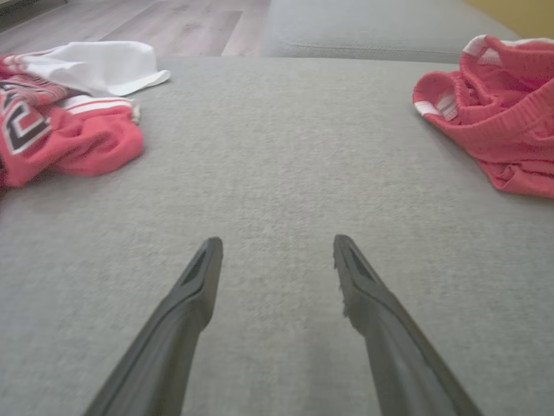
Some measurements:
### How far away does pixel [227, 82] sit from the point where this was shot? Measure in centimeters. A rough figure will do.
30 centimeters.

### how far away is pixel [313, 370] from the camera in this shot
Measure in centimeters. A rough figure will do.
12 centimeters.

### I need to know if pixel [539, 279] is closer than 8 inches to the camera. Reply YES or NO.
YES.

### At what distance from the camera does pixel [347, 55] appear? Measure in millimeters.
520 millimeters.

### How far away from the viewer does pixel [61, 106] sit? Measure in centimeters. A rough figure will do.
24 centimeters.

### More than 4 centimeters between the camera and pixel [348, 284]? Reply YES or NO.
YES.

